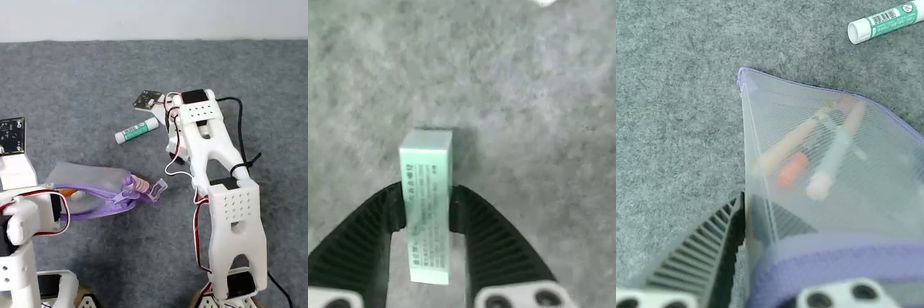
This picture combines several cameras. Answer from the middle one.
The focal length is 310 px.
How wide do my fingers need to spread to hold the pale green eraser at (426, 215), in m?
I'd say 0.016 metres.
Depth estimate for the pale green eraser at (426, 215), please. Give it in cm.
About 11.2 centimetres from the camera.
